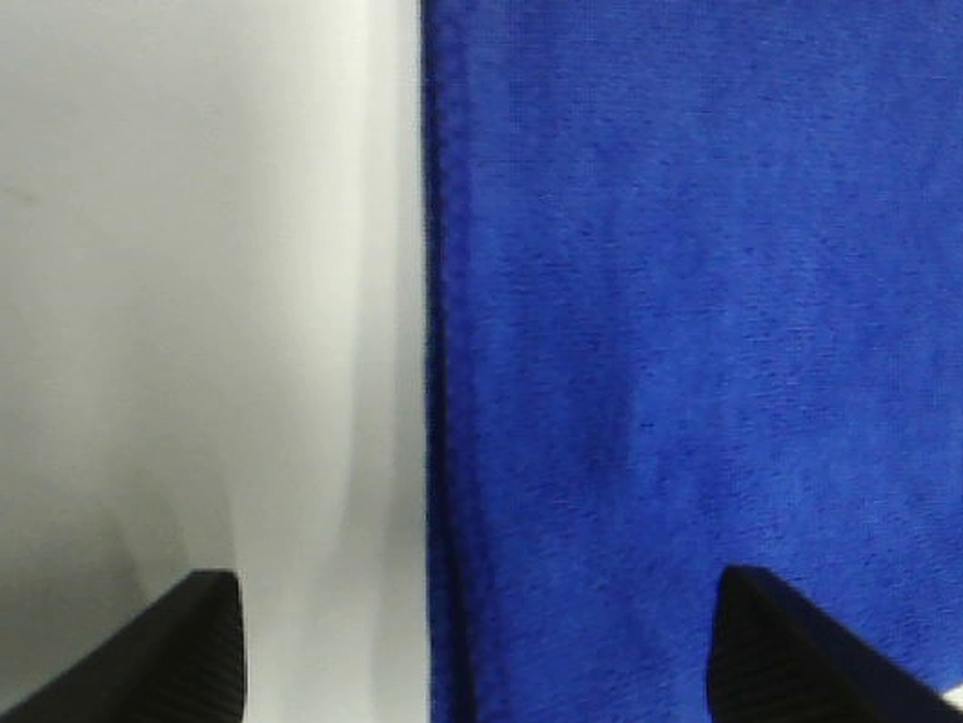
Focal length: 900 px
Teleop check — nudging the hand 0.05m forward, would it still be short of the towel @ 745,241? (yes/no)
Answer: Yes.
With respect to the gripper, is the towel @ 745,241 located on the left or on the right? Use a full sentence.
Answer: From the hand's current position, the towel @ 745,241 is to the right.
